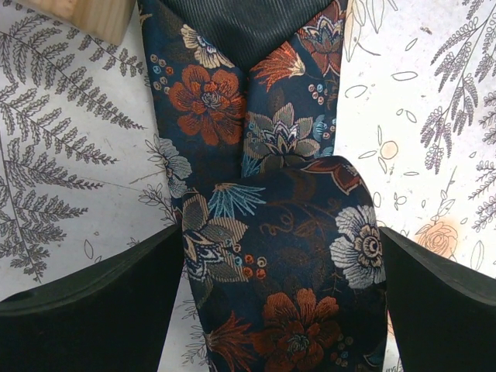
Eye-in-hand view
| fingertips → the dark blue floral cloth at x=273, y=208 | 2.0 in |
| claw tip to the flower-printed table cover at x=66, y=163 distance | 3.7 in |
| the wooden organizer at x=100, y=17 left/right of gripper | left |
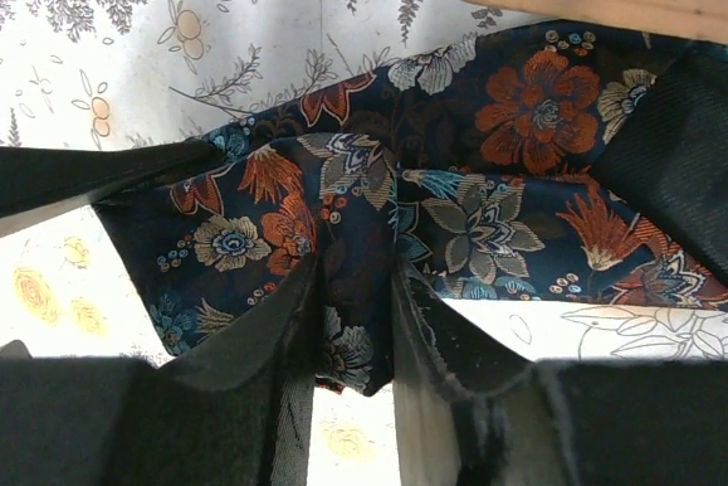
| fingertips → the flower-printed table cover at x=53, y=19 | 6.3 in |
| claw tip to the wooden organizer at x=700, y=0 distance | 3.9 in |
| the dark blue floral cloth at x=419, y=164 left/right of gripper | right |
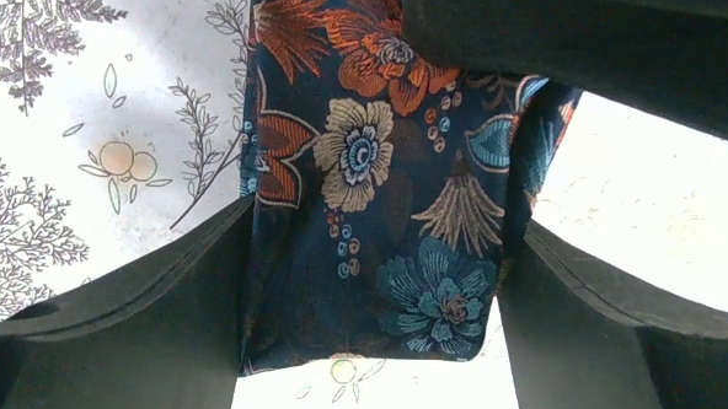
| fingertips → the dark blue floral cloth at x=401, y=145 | 1.9 in |
